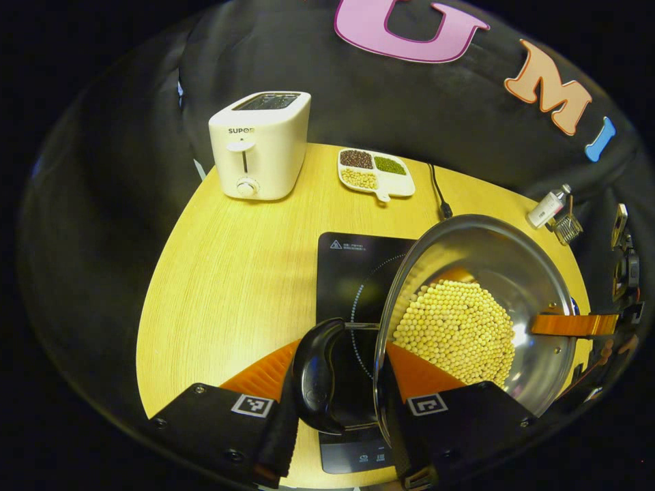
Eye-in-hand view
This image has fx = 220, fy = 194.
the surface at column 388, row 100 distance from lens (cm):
36.2
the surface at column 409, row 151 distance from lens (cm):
47.8
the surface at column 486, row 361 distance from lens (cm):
14.2
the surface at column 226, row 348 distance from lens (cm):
19.3
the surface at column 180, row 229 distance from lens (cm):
27.2
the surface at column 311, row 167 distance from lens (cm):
40.9
